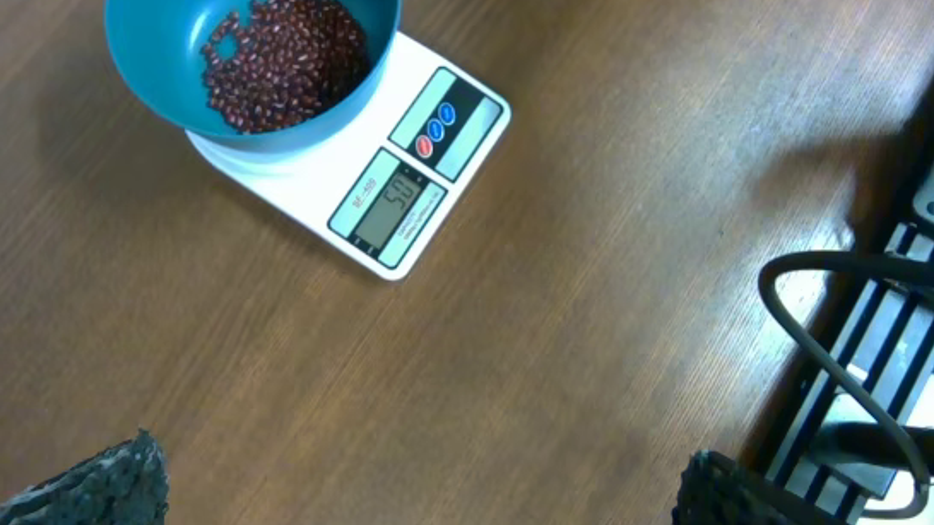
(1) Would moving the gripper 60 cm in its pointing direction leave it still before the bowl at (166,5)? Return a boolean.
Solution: False
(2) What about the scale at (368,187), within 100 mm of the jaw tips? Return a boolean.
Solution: False
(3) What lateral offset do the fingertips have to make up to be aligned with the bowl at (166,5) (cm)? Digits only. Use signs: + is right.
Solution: -16.8
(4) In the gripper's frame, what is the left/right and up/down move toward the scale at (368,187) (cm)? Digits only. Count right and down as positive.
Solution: -4.3, 3.8
